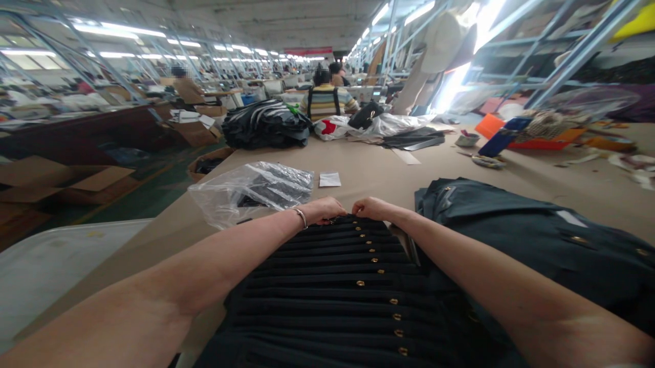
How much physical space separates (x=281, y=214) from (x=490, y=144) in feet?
3.056

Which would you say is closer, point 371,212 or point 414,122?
point 371,212

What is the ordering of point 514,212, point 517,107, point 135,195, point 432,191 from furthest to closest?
1. point 135,195
2. point 517,107
3. point 432,191
4. point 514,212

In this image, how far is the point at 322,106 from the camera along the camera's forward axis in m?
1.425

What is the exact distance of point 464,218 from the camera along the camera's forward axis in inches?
13.46

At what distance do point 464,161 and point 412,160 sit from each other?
210mm

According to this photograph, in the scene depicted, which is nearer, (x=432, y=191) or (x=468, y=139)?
(x=432, y=191)

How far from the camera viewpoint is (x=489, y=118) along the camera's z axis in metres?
0.872

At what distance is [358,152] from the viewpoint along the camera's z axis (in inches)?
30.44

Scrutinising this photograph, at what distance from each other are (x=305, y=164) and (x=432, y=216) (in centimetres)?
51.1

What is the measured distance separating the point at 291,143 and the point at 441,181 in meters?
0.689

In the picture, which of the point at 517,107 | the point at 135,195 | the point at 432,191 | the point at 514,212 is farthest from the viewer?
the point at 135,195

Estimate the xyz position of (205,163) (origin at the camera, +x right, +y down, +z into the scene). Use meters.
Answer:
(-0.853, -0.210, 1.111)

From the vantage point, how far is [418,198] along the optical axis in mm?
492

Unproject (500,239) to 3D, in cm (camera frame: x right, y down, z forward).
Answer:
(32.5, 13.4, 30.5)

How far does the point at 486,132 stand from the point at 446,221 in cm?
100.5

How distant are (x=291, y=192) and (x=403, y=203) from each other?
33.7 centimetres

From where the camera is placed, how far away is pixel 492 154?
2.300ft

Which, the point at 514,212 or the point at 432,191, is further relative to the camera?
the point at 432,191

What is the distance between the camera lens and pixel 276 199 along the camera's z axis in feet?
1.230

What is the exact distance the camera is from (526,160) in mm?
682

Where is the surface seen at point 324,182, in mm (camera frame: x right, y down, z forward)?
(-17, -21, 581)

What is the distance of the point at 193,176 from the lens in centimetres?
96.9
